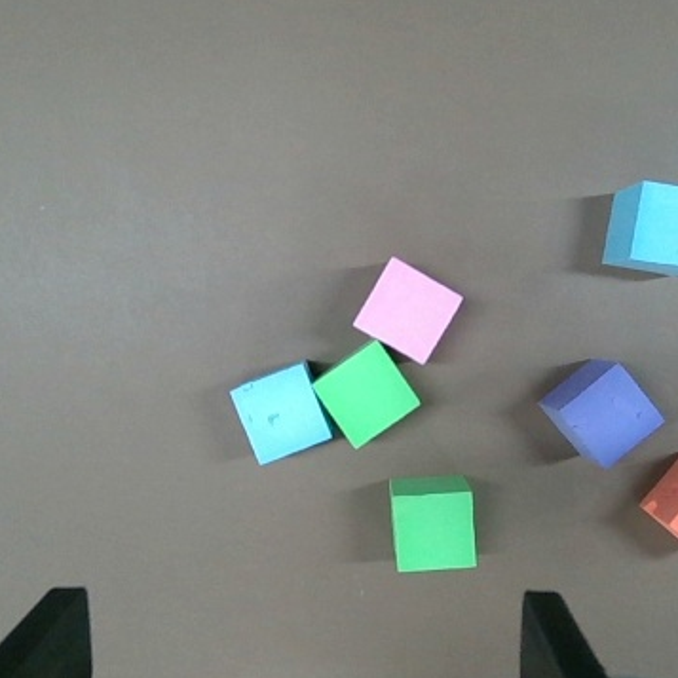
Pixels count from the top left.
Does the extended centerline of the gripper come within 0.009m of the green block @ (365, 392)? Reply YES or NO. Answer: NO
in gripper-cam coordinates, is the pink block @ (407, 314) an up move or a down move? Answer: Up
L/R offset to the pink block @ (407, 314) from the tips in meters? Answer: Right: 0.051m
